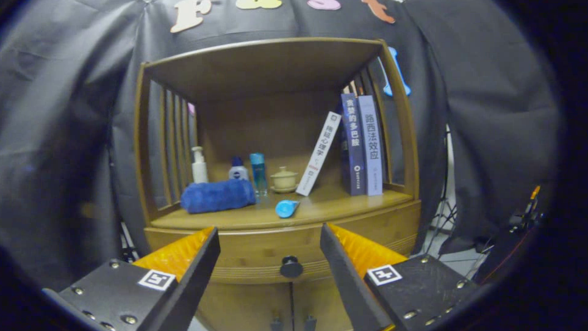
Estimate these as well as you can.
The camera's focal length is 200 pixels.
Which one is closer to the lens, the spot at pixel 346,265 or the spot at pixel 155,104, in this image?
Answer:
The spot at pixel 346,265
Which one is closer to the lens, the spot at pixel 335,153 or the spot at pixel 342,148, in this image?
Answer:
The spot at pixel 342,148
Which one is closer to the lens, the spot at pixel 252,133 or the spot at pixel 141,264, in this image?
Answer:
The spot at pixel 141,264
